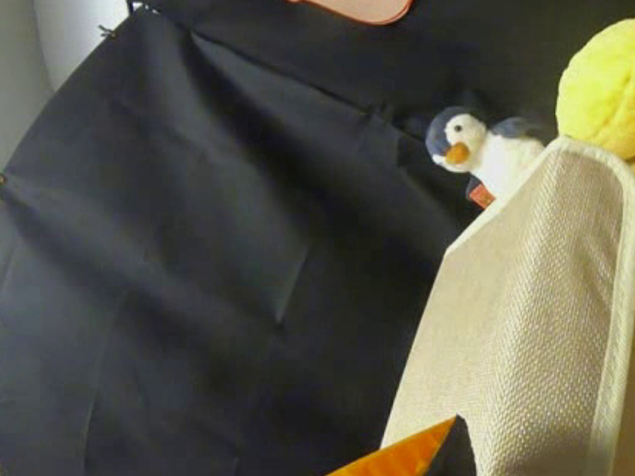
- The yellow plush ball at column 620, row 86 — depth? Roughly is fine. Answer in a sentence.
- In camera coordinates, the yellow plush ball at column 620, row 86 has a depth of 0.38 metres.
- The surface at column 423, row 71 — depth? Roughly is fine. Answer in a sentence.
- In camera coordinates, the surface at column 423, row 71 has a depth of 1.03 metres.
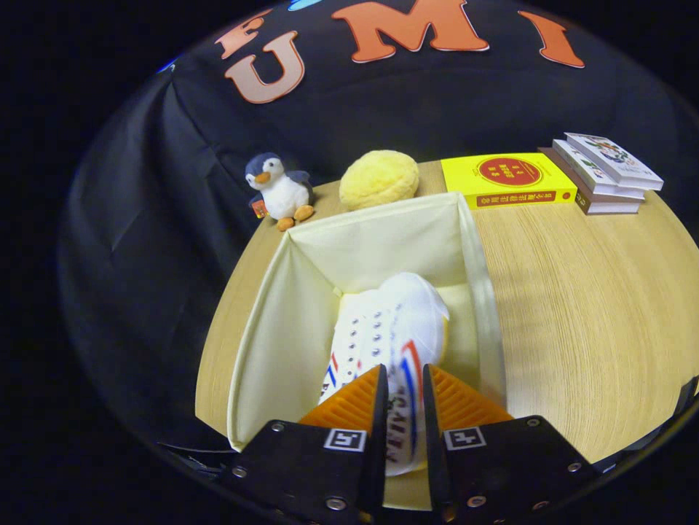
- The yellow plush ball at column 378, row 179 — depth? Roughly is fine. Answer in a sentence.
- In camera coordinates, the yellow plush ball at column 378, row 179 has a depth of 0.41 metres.
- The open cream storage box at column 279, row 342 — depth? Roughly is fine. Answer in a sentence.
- In camera coordinates, the open cream storage box at column 279, row 342 has a depth of 0.23 metres.
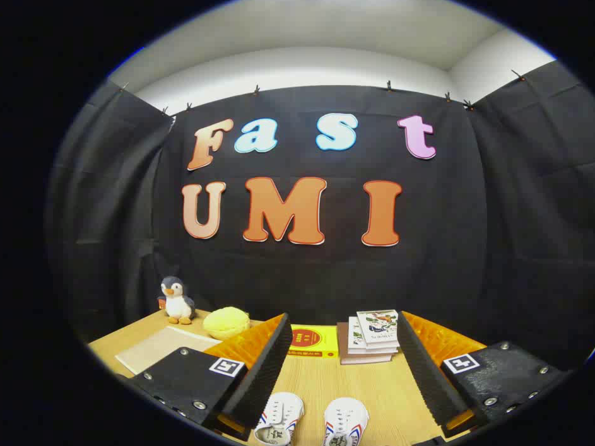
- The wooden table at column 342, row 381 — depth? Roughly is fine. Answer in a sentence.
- In camera coordinates, the wooden table at column 342, row 381 has a depth of 0.38 metres.
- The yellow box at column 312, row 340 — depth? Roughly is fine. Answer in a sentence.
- In camera coordinates, the yellow box at column 312, row 340 has a depth of 0.57 metres.
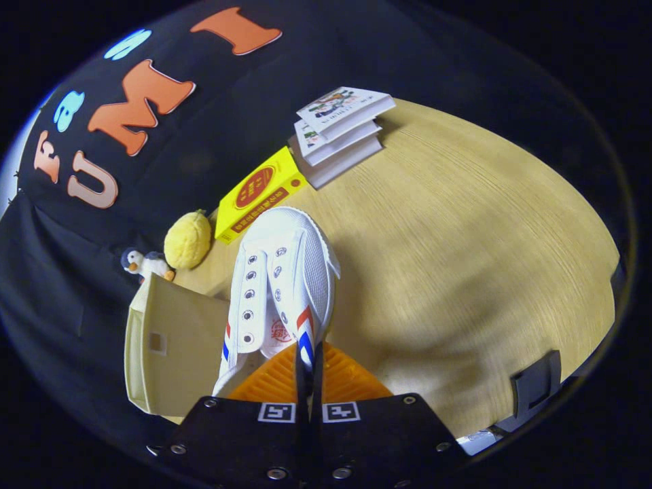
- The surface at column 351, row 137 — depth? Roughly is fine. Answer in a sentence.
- In camera coordinates, the surface at column 351, row 137 has a depth of 0.36 metres.
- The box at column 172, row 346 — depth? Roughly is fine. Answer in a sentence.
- In camera coordinates, the box at column 172, row 346 has a depth of 0.22 metres.
